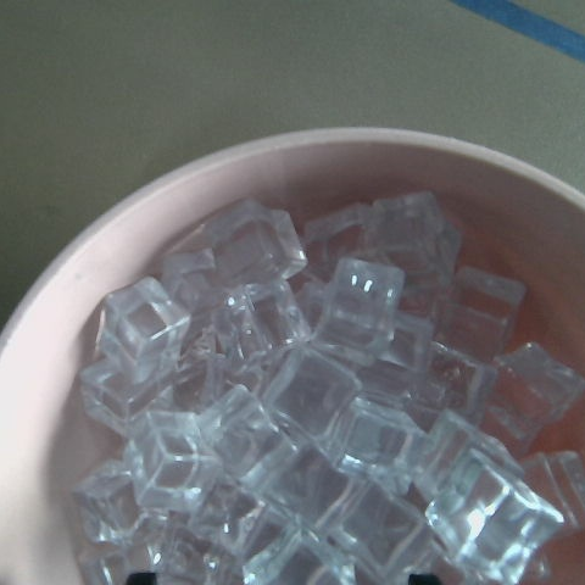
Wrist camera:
### What's the ice @ (146, 326)'s width? Give it in cm. Answer in JSON.
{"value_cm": 3.1}

